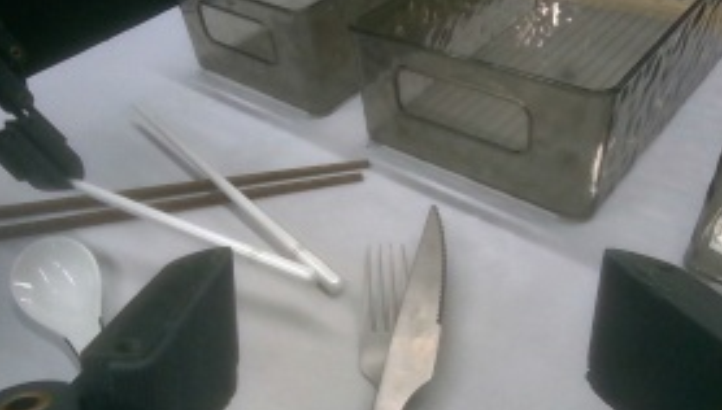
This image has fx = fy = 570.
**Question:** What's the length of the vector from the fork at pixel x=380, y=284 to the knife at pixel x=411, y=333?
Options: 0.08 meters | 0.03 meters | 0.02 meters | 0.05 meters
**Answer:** 0.05 meters

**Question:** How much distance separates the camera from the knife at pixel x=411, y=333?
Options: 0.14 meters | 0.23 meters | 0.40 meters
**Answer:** 0.23 meters

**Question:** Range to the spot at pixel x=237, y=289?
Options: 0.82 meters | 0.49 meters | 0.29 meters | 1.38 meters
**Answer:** 0.29 meters

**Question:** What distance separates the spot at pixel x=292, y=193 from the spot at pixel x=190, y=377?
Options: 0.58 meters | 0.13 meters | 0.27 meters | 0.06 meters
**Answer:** 0.27 meters

